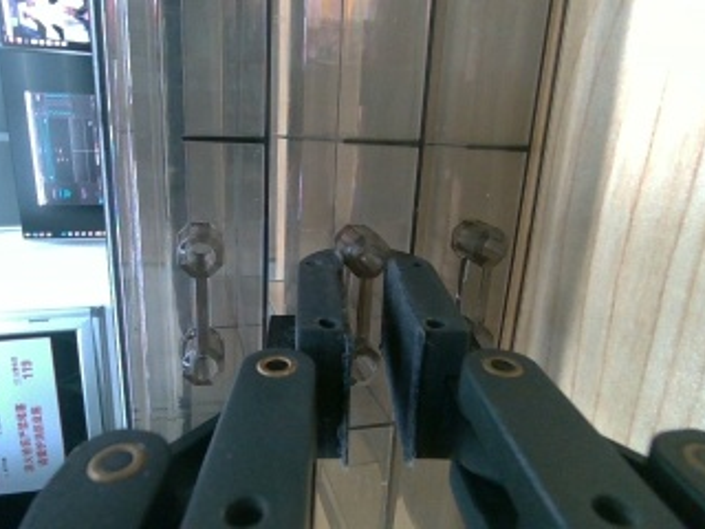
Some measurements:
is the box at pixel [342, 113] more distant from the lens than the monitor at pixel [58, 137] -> no
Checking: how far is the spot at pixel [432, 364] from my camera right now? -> I'd estimate 75 millimetres.
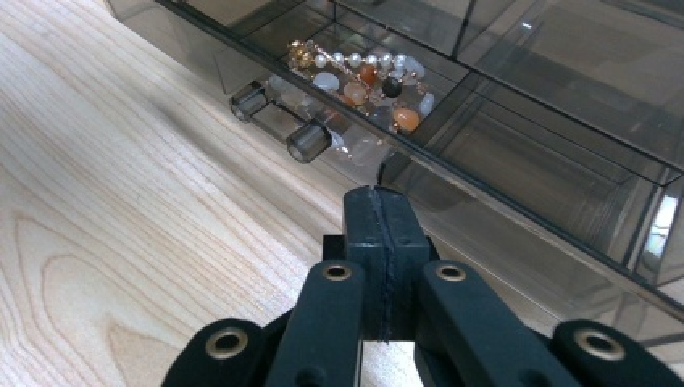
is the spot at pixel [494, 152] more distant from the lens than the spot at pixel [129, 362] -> yes
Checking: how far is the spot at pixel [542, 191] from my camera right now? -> I'd estimate 163 millimetres.
